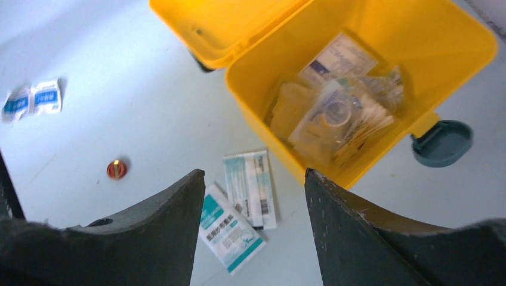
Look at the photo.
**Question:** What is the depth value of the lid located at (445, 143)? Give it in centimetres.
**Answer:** 21.5 centimetres.

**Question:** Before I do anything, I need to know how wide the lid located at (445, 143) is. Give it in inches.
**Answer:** 1.3 inches.

